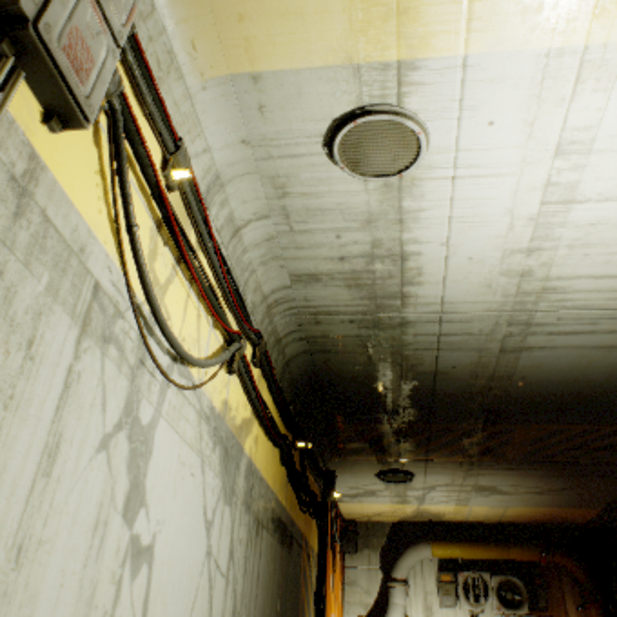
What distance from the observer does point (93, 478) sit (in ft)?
10.2

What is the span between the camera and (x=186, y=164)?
4125mm

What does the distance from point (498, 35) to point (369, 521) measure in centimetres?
1597

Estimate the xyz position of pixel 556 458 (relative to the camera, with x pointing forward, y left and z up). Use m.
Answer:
(11.84, -4.80, -2.80)

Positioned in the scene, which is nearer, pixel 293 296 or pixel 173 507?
pixel 173 507

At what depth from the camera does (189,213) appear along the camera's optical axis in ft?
14.6

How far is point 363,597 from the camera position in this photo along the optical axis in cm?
1684

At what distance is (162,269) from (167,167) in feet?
2.31

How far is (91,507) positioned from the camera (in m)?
3.11

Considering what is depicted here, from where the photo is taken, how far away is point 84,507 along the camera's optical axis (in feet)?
9.97

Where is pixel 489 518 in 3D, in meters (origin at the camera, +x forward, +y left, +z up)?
(16.56, -4.83, -5.46)

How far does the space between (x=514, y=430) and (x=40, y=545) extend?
9.34 metres

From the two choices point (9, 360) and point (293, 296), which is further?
point (293, 296)

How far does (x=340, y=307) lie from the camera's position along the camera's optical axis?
718 cm

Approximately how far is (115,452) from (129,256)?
3.64 ft

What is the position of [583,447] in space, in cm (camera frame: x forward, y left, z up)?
(1121, -506, -246)

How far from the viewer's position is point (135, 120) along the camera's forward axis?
3179mm

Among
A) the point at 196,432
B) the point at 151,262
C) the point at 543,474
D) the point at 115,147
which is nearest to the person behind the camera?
the point at 115,147

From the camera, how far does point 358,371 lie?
878cm

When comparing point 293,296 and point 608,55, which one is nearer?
point 608,55

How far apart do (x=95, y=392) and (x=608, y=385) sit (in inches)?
312

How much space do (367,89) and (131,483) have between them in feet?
10.3

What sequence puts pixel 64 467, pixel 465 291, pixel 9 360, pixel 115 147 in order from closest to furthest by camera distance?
pixel 9 360, pixel 64 467, pixel 115 147, pixel 465 291
